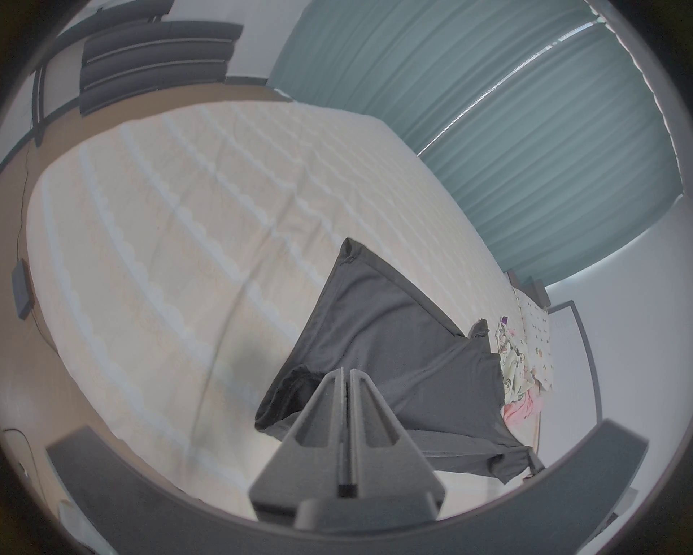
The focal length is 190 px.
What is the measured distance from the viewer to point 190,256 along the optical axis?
0.535ft

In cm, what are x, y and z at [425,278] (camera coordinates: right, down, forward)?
(18.1, 0.1, 40.5)

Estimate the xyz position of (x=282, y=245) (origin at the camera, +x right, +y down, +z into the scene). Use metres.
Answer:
(-0.082, -0.041, 0.234)

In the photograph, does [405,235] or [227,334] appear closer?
[227,334]

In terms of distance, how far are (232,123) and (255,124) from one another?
54 mm

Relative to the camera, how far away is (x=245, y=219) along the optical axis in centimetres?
21.7

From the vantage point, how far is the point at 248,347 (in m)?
0.166

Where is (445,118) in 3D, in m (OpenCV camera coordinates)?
(0.741, -1.186, 1.024)

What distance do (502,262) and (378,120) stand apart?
1.644 meters

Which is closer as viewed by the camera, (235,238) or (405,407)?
(235,238)

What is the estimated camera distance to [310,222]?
0.278 meters

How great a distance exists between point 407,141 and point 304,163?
1.411 m

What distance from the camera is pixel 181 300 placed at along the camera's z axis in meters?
0.144

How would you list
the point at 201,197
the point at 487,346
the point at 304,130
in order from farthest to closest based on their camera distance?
the point at 487,346
the point at 304,130
the point at 201,197

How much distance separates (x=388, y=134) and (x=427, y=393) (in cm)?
114.8

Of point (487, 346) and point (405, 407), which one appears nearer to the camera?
point (405, 407)

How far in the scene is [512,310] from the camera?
90.2 cm

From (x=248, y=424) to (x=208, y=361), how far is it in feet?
0.228

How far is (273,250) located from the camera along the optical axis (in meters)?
0.224

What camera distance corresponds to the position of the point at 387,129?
0.921 metres

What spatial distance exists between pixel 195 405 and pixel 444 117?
5.934 ft

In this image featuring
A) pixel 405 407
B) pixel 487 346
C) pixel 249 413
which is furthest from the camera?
pixel 487 346

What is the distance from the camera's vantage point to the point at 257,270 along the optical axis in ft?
0.664
